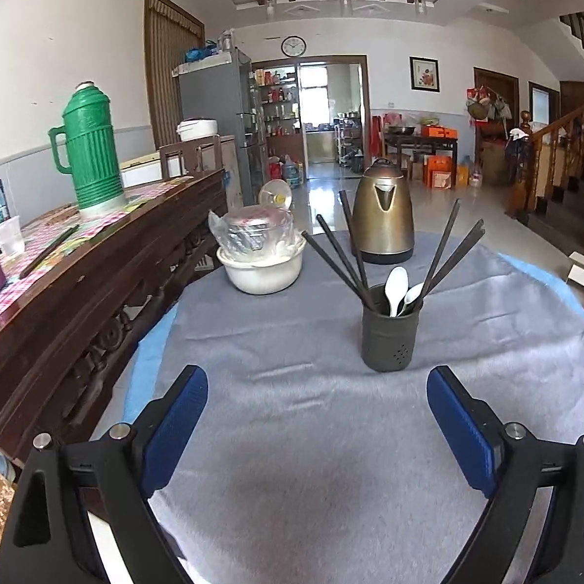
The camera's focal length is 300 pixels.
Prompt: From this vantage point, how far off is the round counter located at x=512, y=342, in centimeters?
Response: roughly 41.5 cm

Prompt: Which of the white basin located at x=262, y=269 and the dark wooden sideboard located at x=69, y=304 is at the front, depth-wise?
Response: the dark wooden sideboard

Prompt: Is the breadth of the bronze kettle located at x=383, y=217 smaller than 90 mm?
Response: no

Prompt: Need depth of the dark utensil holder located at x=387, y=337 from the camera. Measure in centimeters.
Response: roughly 37.1 cm

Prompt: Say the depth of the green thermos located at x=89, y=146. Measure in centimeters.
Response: roughly 47.4 cm

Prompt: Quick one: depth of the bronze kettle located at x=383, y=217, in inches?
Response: roughly 24.8 in

